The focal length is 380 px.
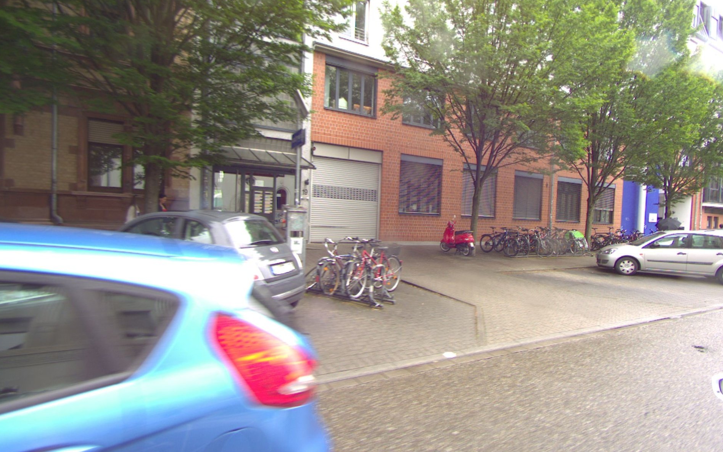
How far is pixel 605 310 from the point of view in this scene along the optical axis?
22.5ft

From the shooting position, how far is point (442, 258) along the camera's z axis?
12098 mm

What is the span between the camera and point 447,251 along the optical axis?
45.6ft

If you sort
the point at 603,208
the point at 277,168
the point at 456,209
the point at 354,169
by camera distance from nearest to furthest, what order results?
the point at 277,168 < the point at 354,169 < the point at 456,209 < the point at 603,208

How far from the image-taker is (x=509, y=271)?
432 inches

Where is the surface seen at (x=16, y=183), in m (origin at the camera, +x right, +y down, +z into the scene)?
(-9.20, -1.09, 10.15)

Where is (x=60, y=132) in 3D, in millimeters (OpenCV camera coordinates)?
(-8441, -2525, 10637)

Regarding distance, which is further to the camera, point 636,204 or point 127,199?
point 636,204

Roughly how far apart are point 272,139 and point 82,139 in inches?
227

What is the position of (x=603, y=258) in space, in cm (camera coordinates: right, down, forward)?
(791, 101, 1219)

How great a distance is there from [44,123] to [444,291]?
1144 cm

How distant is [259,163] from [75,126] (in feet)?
16.8

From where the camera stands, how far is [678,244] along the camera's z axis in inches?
444

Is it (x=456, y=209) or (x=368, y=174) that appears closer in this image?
(x=368, y=174)

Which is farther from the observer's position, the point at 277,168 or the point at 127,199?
the point at 277,168

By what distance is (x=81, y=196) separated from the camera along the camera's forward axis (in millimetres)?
10876

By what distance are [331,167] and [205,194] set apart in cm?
482

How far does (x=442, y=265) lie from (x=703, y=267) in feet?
25.5

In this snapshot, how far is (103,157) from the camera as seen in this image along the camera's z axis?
16.2 m

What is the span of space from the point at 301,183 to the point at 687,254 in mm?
12599

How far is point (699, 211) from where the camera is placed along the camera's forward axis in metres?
30.9

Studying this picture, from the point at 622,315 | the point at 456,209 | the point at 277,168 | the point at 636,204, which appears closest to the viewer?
the point at 622,315

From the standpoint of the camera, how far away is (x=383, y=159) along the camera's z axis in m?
15.8
